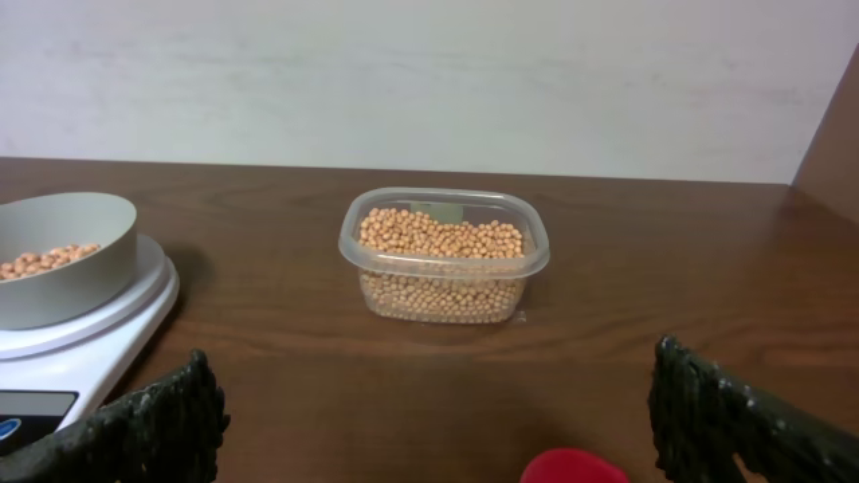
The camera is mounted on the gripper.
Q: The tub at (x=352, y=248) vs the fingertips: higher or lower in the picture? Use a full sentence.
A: In the picture, the tub at (x=352, y=248) appears higher than the fingertips.
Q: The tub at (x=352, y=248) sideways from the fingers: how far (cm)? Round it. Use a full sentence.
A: The lateral offset of the tub at (x=352, y=248) from the gripper fingertips is 5 centimeters to the left.
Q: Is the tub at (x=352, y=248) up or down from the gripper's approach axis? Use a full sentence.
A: For pointing at the tub at (x=352, y=248), the required vertical shift in the tool frame is down.
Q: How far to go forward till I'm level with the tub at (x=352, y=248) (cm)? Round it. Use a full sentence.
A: Along where the gripper points, the separation between its tips and the tub at (x=352, y=248) is 21 centimeters.
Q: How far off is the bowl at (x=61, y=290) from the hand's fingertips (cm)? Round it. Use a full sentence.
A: The Euclidean distance from the gripper fingertips to the bowl at (x=61, y=290) is 28 centimeters.
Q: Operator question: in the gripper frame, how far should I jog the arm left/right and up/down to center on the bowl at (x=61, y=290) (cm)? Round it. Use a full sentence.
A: To line the gripper up with the bowl at (x=61, y=290) in its own frame, it should move 22 centimeters to the left and 7 centimeters down.
